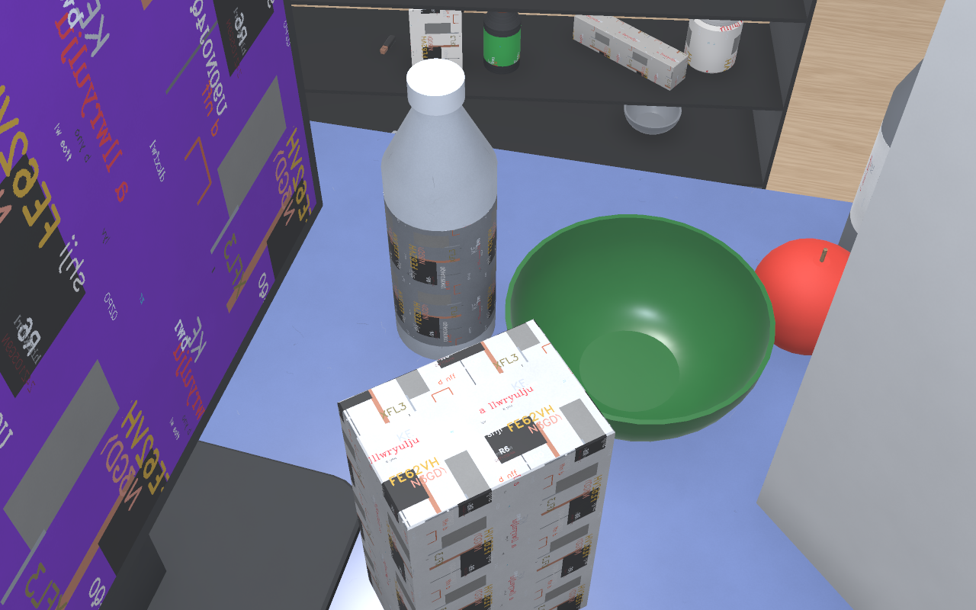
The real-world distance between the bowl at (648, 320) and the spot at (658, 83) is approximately 103.5 centimetres.
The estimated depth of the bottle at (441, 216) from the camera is 61.3 centimetres.
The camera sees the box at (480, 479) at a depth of 46.1 centimetres.
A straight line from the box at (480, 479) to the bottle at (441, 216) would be 19.4 centimetres long.
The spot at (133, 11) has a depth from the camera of 43.8 centimetres.
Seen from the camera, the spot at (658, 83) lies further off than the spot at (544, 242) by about 99.8 centimetres.
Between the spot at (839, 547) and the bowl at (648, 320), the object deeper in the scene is the bowl at (648, 320).
